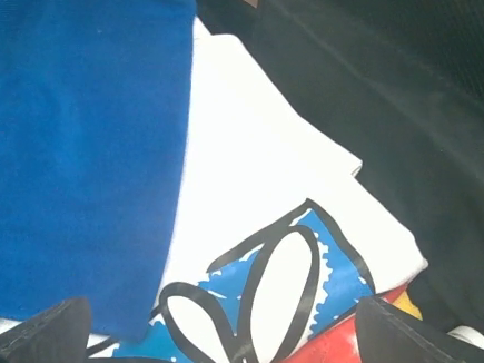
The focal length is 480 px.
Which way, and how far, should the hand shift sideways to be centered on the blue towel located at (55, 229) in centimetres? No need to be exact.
10 centimeters left
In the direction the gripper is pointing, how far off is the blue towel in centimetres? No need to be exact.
Approximately 11 centimeters
